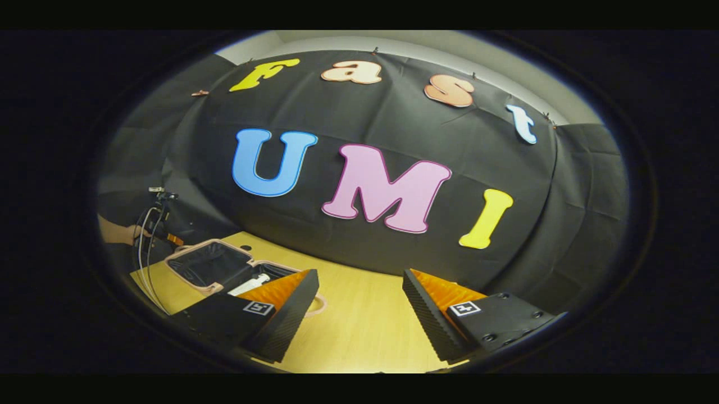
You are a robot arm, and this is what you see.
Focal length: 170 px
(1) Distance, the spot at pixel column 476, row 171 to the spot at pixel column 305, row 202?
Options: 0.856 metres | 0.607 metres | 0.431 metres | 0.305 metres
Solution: 0.607 metres
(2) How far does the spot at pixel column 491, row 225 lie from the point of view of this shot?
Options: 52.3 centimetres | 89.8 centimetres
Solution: 52.3 centimetres
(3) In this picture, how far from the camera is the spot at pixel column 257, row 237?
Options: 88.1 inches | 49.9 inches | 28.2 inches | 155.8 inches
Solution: 28.2 inches
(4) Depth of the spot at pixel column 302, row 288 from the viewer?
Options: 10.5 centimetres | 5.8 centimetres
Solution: 10.5 centimetres
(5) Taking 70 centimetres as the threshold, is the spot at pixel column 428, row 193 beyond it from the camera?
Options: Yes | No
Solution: No
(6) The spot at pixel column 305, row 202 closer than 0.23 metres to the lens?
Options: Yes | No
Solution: No
